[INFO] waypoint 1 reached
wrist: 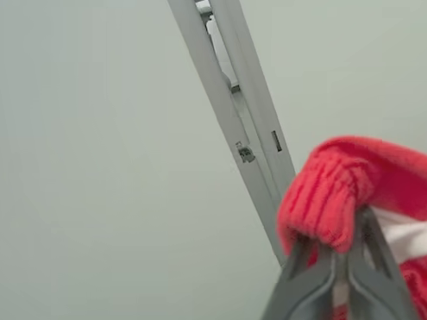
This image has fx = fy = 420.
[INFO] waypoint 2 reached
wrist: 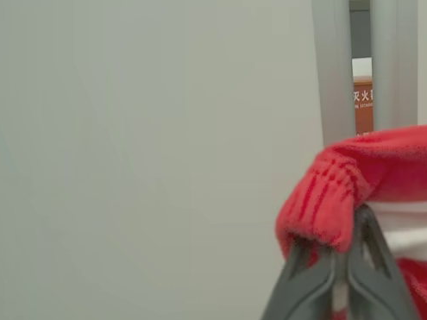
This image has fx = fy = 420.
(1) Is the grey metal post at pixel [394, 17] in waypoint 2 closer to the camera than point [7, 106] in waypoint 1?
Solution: Yes
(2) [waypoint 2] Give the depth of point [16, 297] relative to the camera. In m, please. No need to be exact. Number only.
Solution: 0.39
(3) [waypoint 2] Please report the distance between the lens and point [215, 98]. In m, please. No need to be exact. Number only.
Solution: 0.35
